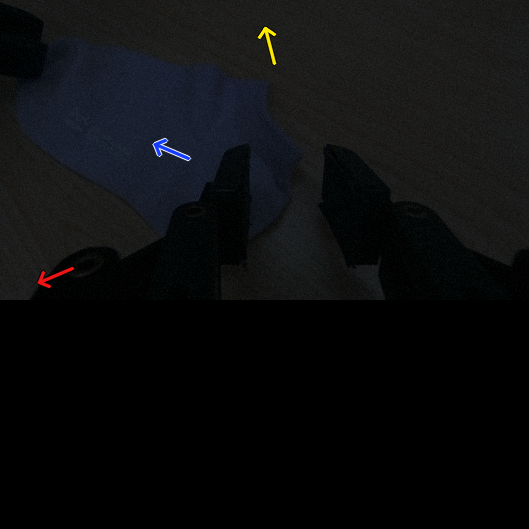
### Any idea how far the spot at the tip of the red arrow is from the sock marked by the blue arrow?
7.4 cm

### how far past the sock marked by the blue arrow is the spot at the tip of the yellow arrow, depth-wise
4.2 cm

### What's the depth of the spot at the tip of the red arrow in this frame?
11.3 cm

